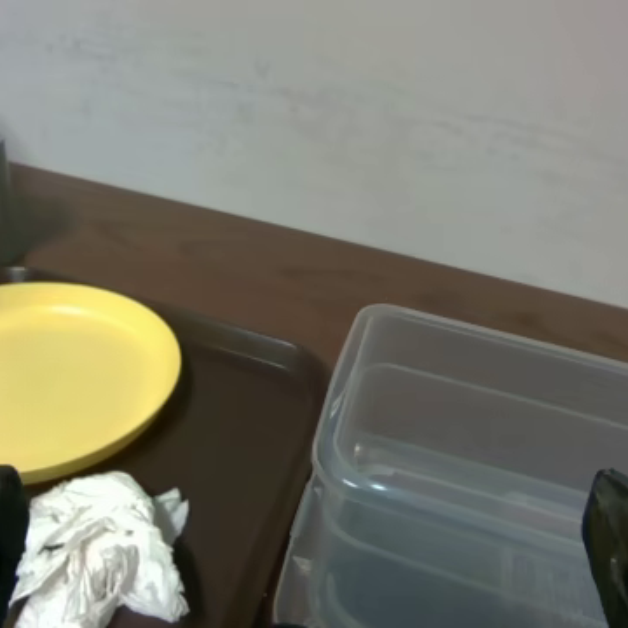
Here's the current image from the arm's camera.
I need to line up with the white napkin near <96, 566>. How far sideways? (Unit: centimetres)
8.2 cm to the left
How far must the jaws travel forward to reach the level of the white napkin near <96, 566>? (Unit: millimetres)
91 mm
